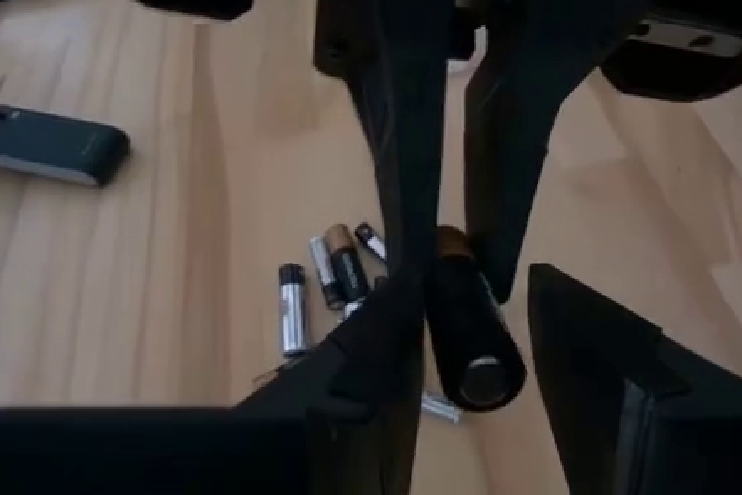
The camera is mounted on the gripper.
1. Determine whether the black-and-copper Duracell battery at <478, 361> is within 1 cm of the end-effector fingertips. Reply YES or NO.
NO
